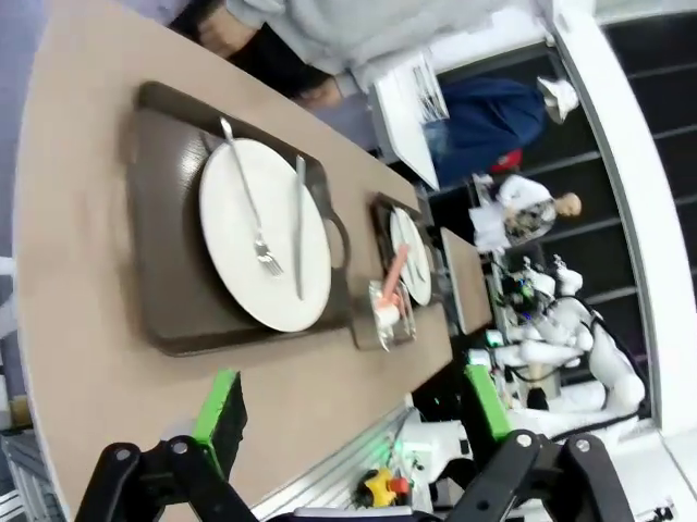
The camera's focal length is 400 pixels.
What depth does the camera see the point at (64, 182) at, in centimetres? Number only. 27.7
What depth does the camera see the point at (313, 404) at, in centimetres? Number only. 52.8
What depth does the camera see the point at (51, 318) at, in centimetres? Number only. 24.7
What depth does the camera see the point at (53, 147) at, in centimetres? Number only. 26.9
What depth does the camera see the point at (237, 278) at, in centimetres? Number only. 43.6
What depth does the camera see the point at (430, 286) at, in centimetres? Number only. 120.3
